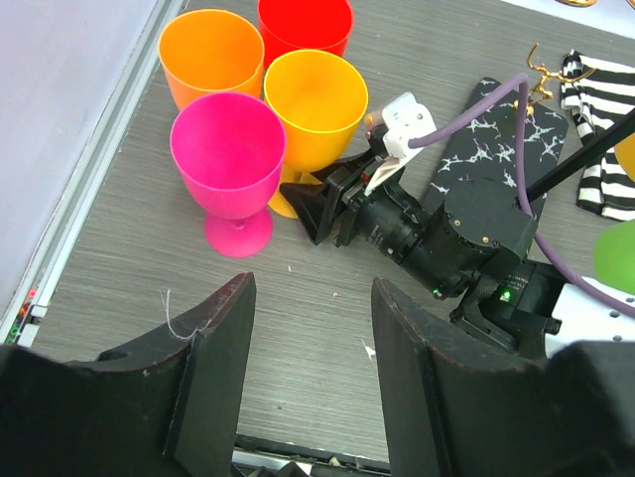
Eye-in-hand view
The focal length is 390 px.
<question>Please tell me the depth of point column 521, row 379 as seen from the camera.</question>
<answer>About 0.04 metres.</answer>
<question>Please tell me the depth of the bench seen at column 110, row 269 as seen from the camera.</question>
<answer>About 0.39 metres.</answer>
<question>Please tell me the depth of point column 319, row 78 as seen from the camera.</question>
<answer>About 0.34 metres.</answer>
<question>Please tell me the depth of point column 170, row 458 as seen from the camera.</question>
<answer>About 0.07 metres.</answer>
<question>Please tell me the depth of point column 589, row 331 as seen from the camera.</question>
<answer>About 0.27 metres.</answer>
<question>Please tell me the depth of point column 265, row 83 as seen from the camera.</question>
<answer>About 0.30 metres.</answer>
